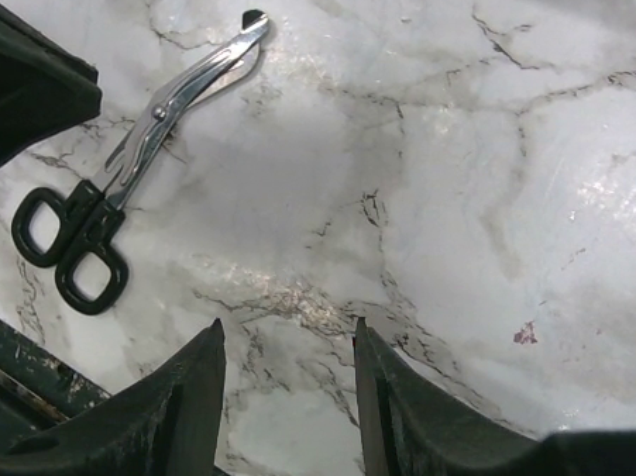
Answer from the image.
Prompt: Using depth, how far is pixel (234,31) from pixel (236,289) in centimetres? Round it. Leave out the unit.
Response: 10

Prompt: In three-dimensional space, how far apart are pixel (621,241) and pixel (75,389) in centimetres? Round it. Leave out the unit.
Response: 23

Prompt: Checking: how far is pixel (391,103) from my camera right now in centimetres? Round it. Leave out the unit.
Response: 20

